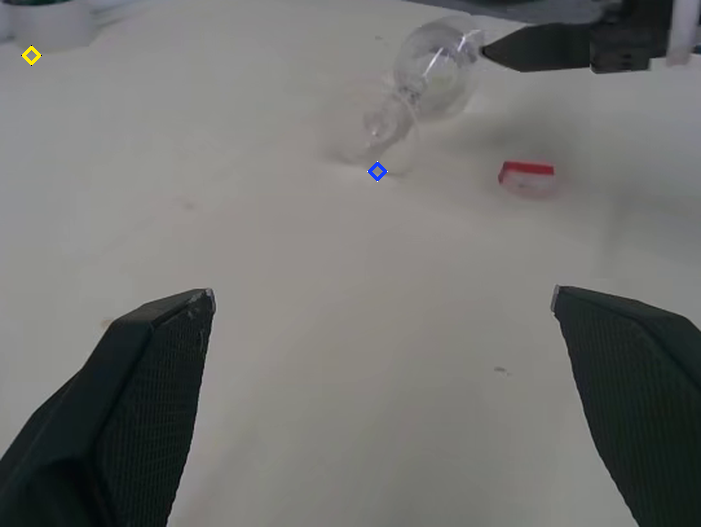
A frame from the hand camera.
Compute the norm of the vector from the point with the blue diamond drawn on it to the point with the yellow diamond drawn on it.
40.9 centimeters

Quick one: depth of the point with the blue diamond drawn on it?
35.4 centimeters

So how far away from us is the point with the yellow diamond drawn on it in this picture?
50.9 centimeters

